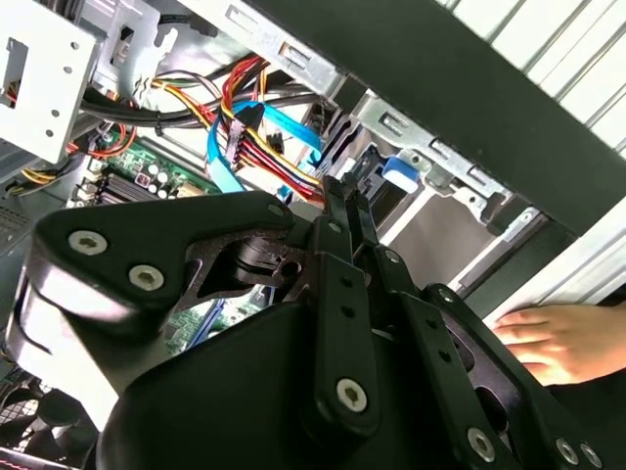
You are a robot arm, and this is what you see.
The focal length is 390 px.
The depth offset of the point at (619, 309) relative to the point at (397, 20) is 0.299 m.
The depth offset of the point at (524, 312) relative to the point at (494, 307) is 0.224 m.
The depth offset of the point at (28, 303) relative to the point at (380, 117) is -0.084 m.
